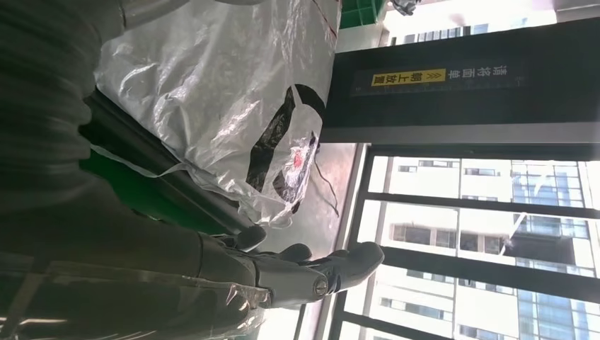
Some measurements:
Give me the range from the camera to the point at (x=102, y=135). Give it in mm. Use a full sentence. Looking through the camera, the point at (x=102, y=135) is about 248 mm away.
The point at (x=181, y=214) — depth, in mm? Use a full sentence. The estimated depth of the point at (x=181, y=214) from the camera is 369 mm.
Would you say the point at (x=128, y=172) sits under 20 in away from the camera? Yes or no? yes
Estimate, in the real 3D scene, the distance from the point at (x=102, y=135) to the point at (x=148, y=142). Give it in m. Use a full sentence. A straight line from the point at (x=102, y=135) to the point at (x=148, y=142) would be 0.034 m long.
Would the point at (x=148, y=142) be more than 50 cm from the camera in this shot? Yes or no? no
